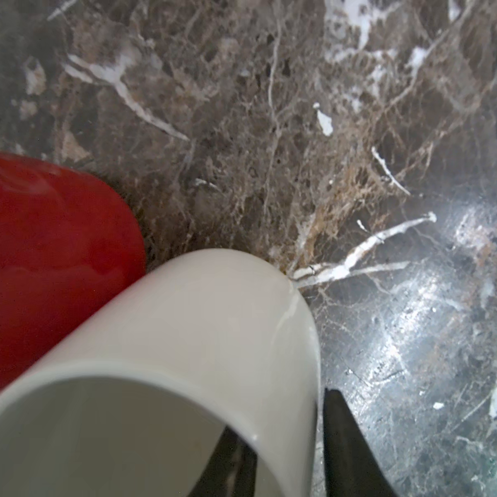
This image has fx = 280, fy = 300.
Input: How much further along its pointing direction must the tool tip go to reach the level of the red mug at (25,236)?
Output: I'd say 0.5 in.
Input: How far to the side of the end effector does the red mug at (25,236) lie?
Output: About 3.1 in left.
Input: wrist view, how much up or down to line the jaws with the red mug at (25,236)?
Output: Looks like 2.1 in up.
